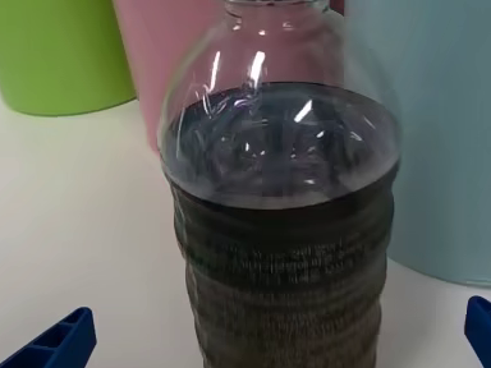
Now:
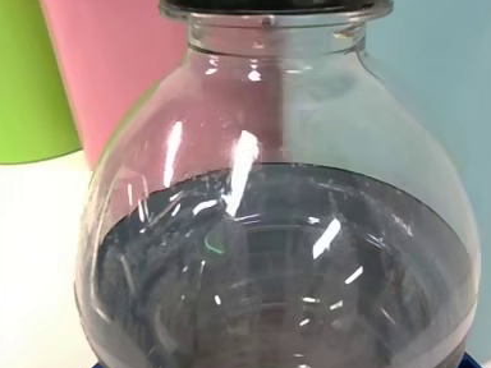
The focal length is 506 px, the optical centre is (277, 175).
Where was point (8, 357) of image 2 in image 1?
[76, 282]
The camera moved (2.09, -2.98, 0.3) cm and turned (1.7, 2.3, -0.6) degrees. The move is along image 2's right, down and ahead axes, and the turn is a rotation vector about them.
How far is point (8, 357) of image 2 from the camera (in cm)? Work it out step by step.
Match in image 1: (76, 282)
Lens distortion: small
Corrected for the turn = (76, 282) rotated by (-1.7, -2.3, 0.6) degrees = (49, 297)
Parallax in y = 297 - 357 = -60 px
Pixels from centre = 297 - 175 = 122 px
Depth = (focal length * move down - pixels from centre * move ahead) / parallax = (506 * (-2.98) - 122 * 0.3) / (-60) = (-1507.88 - 36.6) / (-60) = -1544.48 / (-60) = 25.7 cm
